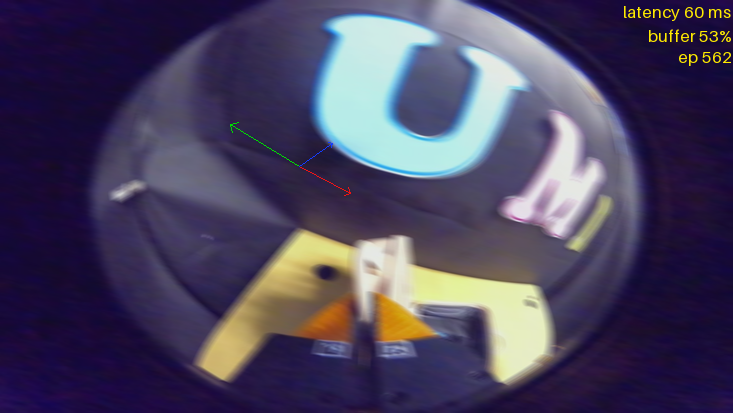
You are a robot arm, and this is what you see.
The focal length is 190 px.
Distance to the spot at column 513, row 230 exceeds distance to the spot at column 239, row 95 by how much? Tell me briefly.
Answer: That's about 0.13 m.
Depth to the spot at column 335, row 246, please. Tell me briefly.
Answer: The spot at column 335, row 246 sits about 0.57 m away.
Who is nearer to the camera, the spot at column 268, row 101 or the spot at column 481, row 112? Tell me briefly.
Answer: The spot at column 481, row 112 is in front.
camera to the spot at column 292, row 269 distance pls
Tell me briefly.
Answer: 0.45 m or so.
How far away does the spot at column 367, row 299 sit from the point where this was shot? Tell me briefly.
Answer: Roughly 0.11 m from the viewpoint.
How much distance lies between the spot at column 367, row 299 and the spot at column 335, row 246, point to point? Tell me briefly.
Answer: Roughly 0.48 m in a straight line.
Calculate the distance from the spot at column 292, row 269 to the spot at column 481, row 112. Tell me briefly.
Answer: I get 0.58 m.
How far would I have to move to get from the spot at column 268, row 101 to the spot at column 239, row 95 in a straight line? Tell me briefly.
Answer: Roughly 0.08 m in a straight line.
